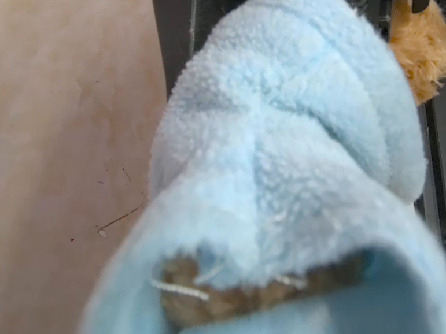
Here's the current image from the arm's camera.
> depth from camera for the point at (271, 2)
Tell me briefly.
Relative to the camera, the point at (271, 2) sits at a depth of 6.6cm.
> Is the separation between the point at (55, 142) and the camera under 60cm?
Yes.
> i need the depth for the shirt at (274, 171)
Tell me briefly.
The range from the camera to the shirt at (274, 171) is 5.5cm.
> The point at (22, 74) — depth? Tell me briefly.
The point at (22, 74) is at a depth of 35.3cm.
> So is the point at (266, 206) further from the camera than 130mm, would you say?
No.
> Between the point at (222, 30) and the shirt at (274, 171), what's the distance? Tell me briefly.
The estimated distance from the shirt at (274, 171) to the point at (222, 30) is 2.8cm.
